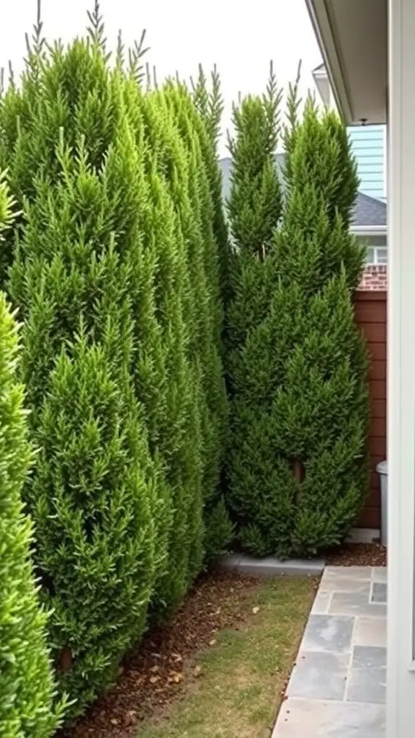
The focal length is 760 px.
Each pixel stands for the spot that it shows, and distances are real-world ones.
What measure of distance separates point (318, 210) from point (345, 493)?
1710mm

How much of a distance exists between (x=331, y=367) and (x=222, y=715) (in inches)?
89.6

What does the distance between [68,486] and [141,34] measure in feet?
6.27

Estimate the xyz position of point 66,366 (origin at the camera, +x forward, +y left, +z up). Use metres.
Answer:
(2.59, 0.48, 0.01)

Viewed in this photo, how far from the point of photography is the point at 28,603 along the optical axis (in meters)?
1.71

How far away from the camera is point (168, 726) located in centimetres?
276

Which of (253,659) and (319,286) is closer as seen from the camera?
(253,659)

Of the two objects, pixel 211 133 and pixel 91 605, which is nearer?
pixel 91 605

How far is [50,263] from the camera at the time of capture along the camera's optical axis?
105 inches

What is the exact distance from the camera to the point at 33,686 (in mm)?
1694

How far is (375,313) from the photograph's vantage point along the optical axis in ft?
16.1

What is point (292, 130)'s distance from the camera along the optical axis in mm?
4598

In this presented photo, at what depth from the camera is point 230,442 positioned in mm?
4703

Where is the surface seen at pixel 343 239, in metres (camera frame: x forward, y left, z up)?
(4.57, -0.82, 0.78)

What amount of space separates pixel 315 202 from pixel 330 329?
76 cm

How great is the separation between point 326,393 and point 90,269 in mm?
2221

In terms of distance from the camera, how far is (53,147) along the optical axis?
2729 millimetres

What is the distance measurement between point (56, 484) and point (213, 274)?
2.18 metres

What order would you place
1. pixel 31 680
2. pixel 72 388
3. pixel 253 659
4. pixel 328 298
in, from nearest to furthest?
pixel 31 680, pixel 72 388, pixel 253 659, pixel 328 298

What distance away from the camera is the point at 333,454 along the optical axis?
459 cm

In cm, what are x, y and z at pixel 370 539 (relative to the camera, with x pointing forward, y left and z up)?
(508, -109, -114)

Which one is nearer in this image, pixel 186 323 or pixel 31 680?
pixel 31 680

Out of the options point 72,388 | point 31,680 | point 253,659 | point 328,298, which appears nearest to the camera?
point 31,680
